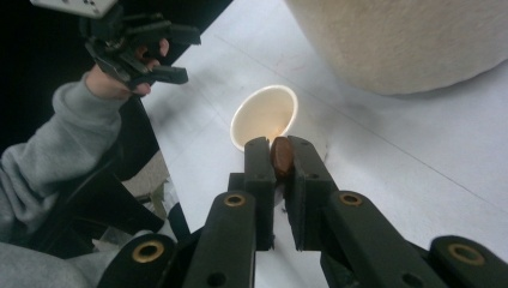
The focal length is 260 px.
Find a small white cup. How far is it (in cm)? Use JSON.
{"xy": [270, 117], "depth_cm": 24.4}
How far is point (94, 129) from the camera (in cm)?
40.3
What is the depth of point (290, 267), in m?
0.21
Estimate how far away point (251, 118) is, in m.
0.23
